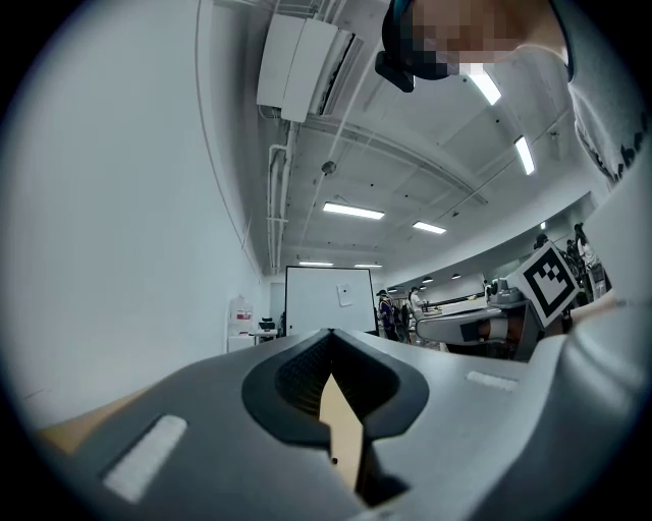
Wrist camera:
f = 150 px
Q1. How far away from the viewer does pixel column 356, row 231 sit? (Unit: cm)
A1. About 460.9 cm

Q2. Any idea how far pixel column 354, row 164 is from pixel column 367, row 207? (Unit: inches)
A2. About 51.3 in

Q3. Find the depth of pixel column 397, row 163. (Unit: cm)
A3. About 242.3 cm

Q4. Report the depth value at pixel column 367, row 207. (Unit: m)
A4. About 3.605 m

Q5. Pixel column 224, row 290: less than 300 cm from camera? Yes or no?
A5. Yes

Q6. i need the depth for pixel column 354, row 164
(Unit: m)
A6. About 2.479 m

